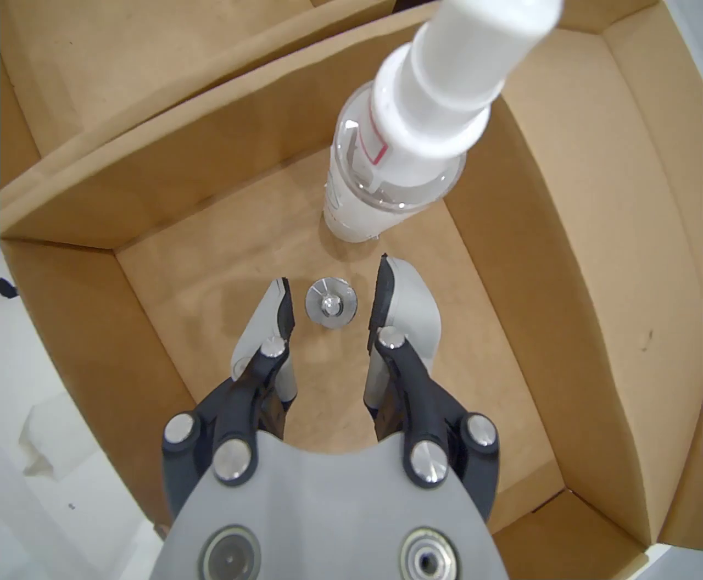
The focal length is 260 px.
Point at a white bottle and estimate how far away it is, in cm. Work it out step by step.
Location: (396, 159)
Endpoints: (377, 72), (480, 137)
Span in the image = sqrt((480 - 377)^2 + (137 - 72)^2) = 122 px
True span: about 2.7 cm
Depth = focal length * true span / span in the image = 260 * 2.7 / 122 = 5.8 cm
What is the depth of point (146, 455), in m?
0.12
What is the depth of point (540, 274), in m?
0.13
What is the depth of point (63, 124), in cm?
15.3
